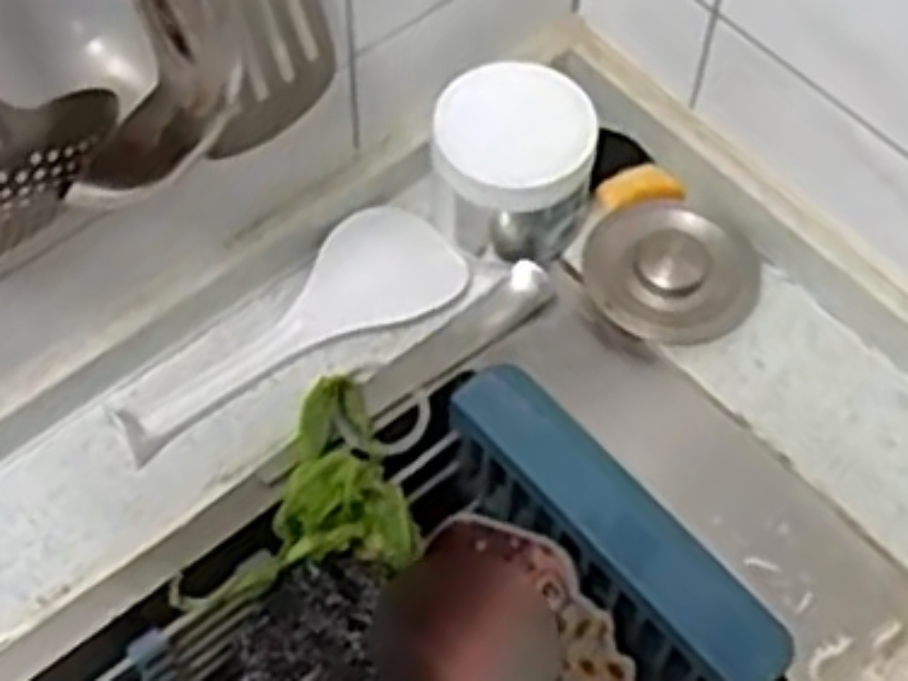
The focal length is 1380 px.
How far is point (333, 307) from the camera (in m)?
0.67
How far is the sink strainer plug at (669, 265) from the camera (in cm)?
69.2
